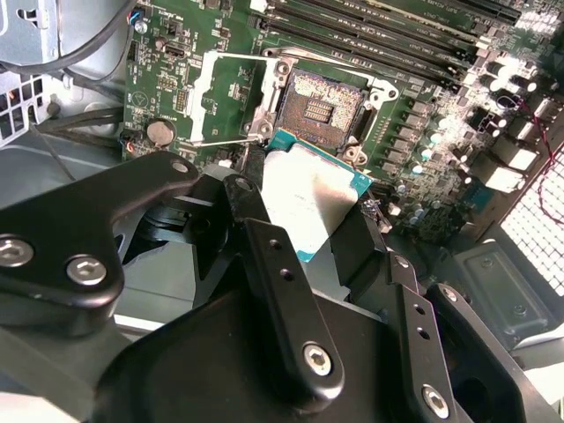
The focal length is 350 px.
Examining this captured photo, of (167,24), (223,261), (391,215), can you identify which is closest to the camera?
(223,261)

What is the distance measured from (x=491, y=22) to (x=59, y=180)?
1.056 ft

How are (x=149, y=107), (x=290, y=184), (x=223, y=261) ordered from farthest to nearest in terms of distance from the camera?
(x=149, y=107) > (x=290, y=184) > (x=223, y=261)

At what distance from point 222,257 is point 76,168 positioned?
0.757 ft

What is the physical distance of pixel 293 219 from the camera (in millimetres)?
147

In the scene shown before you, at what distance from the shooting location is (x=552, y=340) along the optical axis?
0.205m

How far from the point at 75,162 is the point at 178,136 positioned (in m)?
0.086

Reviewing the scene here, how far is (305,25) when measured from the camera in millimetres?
229

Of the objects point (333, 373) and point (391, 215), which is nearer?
point (333, 373)

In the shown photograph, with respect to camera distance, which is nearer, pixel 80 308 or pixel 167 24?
pixel 80 308

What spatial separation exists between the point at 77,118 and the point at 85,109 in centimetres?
1.2

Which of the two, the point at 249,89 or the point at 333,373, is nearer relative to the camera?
the point at 333,373

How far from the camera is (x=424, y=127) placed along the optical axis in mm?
271

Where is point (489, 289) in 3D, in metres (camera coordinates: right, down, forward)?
(0.149, 0.057, 0.246)

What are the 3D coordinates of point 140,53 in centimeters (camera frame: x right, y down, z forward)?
(-9.8, -11.0, 24.3)

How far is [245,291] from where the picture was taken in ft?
0.262

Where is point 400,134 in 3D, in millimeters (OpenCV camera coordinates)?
(92, -58, 268)

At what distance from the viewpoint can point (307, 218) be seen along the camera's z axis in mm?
147

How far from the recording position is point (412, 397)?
66 millimetres

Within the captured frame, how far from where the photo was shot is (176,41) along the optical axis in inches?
9.27

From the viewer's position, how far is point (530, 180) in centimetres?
25.8

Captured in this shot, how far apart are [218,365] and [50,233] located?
0.040 m
